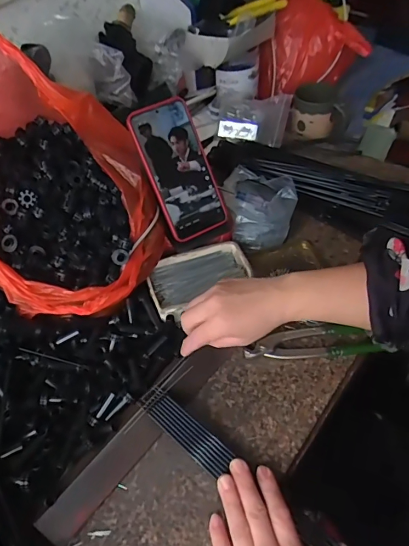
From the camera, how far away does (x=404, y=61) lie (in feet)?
3.486

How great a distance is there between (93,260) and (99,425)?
0.179 meters

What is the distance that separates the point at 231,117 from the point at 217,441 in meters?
0.583

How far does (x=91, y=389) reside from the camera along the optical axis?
43.8 centimetres

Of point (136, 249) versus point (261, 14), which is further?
point (261, 14)

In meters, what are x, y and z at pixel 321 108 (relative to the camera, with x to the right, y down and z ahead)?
(0.218, -0.306, 0.769)

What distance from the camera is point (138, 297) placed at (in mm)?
502

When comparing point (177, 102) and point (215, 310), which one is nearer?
point (215, 310)

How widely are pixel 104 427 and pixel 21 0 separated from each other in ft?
2.129

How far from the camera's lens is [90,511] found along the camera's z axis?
37.2 cm

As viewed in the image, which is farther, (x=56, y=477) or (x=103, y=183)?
(x=103, y=183)

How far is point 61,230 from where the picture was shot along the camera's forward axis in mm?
462

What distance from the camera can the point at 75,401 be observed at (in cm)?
42.7

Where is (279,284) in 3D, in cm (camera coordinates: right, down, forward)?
(7.6, 1.2, 41.3)

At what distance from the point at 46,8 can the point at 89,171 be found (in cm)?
38.5

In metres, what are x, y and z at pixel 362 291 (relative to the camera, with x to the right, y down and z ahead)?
(0.152, 0.018, 0.394)

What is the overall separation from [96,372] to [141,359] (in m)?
0.051

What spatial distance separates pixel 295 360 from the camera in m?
0.464

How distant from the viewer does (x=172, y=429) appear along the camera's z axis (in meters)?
0.402

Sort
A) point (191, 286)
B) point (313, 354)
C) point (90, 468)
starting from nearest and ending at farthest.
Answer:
point (90, 468) < point (313, 354) < point (191, 286)

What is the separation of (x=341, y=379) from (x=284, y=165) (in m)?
0.339

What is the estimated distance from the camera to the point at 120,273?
468mm

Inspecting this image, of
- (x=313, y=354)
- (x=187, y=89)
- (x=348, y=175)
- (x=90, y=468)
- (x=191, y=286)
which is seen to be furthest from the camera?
(x=187, y=89)
